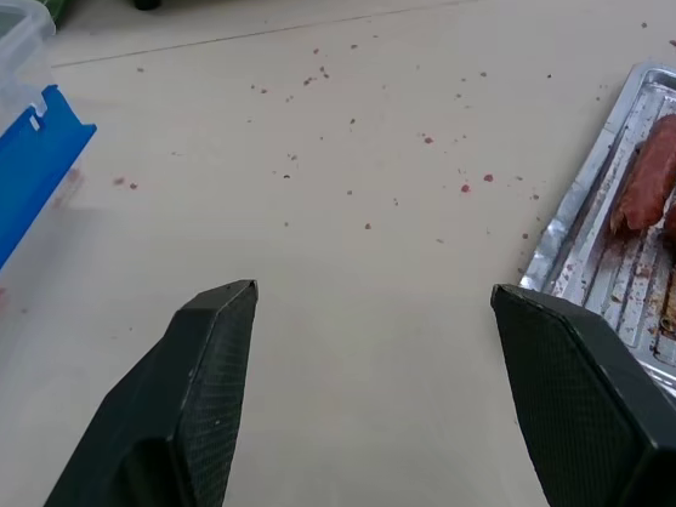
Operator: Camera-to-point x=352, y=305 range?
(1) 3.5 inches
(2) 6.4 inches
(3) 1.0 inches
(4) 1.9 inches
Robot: (2)
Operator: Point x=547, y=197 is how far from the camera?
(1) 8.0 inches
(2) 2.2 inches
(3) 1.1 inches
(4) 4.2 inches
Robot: (1)
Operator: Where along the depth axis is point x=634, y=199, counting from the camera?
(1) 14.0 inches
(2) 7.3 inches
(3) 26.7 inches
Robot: (2)
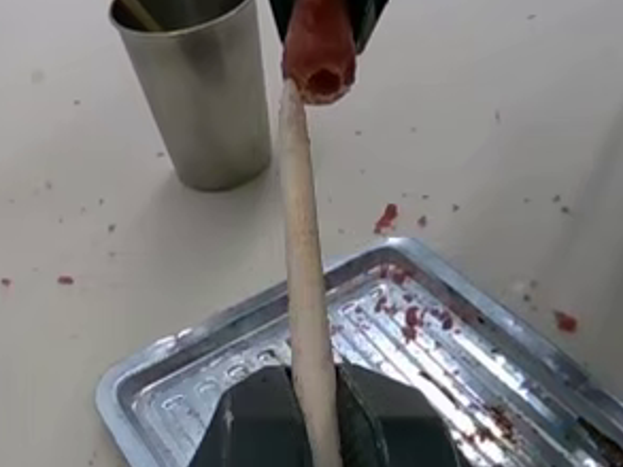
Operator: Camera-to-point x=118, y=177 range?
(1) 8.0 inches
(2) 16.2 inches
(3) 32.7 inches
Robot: (2)
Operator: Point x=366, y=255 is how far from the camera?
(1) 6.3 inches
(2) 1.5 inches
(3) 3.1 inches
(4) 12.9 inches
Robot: (4)
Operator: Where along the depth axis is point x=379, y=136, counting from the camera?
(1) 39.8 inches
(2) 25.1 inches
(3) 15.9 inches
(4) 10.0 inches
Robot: (3)
